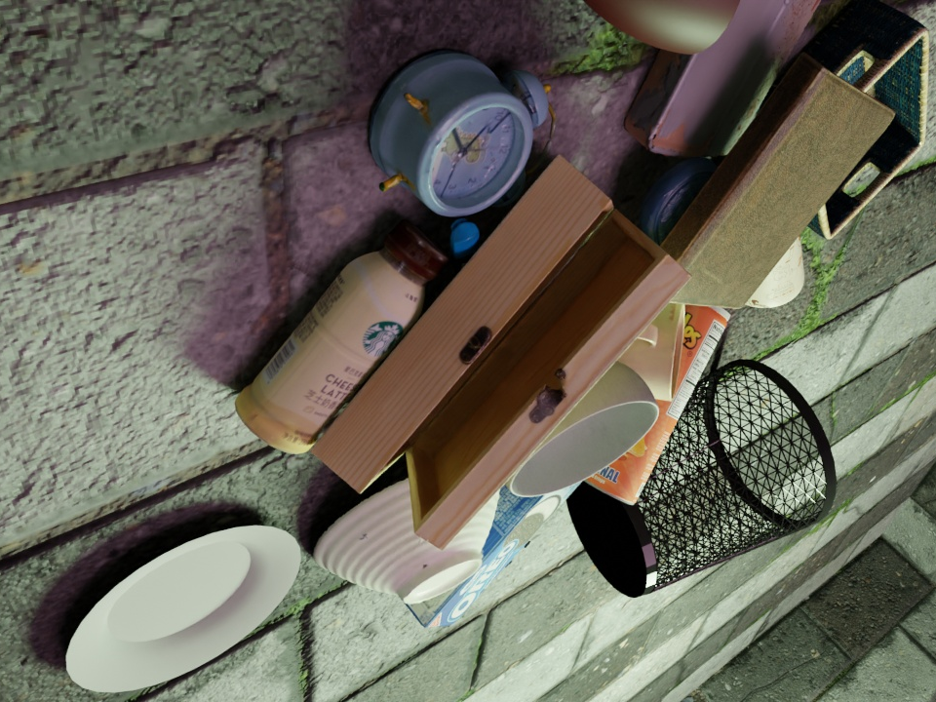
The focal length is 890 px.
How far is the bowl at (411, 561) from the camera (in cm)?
77.8
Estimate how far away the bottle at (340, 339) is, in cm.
57.2
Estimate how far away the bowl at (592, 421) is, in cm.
70.2
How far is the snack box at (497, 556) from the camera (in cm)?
91.5
